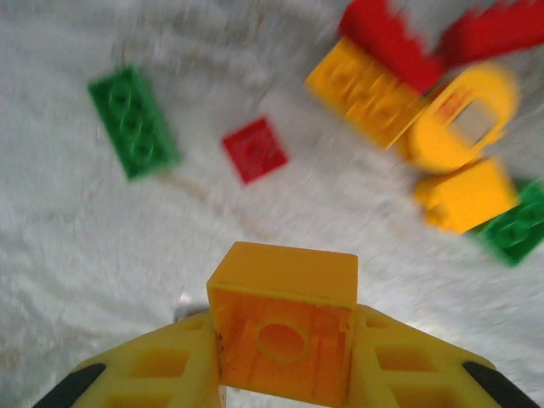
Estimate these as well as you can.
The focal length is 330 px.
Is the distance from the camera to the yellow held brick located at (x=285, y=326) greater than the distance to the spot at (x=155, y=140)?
No.
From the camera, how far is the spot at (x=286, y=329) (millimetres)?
83 mm.
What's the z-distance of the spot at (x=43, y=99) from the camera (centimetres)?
22.0 cm.
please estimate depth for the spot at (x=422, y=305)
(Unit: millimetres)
228 mm.
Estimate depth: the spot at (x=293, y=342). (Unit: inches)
3.2 in.
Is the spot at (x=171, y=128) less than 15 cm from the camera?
No.
